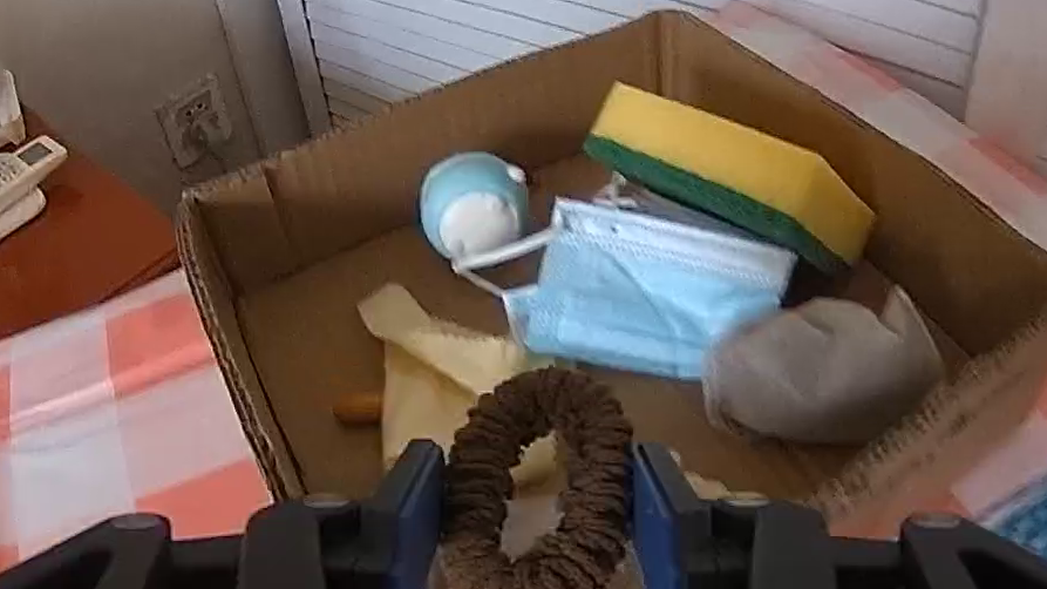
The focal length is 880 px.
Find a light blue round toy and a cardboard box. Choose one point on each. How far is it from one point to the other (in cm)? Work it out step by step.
Light blue round toy: at (474, 200), depth ≈ 35.0 cm
Cardboard box: at (285, 242), depth ≈ 37.5 cm
Offset across the image ≈ 8.7 cm
Depth offset = 37.5 - 35.0 = 2.5 cm
Distance = √(offset across the image² + depth offset²) = √(8.7² + 2.5²) = 9.1 cm
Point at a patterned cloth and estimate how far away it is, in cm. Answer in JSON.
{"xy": [76, 421], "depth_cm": 34.5}
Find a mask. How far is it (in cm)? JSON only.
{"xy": [630, 289], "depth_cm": 30.9}
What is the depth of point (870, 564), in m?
0.089
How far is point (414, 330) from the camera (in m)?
0.324
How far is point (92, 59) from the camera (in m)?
0.833
